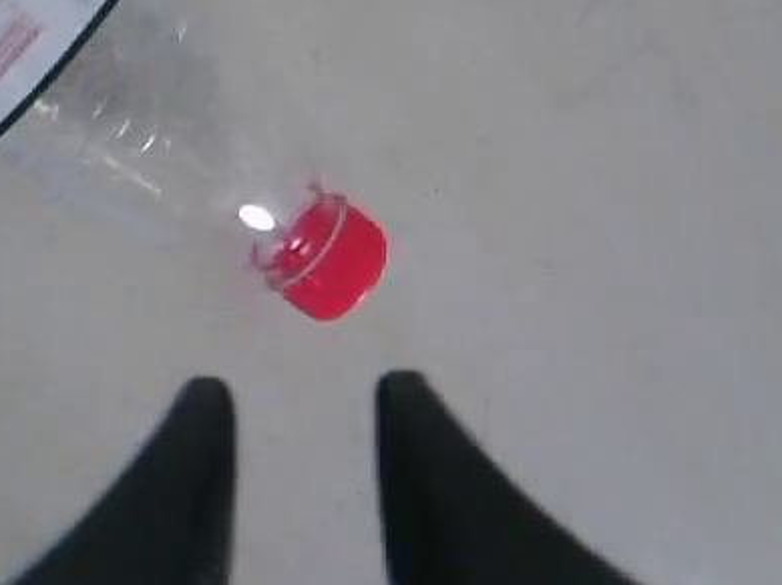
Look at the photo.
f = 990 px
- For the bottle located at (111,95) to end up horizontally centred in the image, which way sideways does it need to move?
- Right
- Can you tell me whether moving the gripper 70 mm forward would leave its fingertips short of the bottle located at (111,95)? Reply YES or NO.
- YES
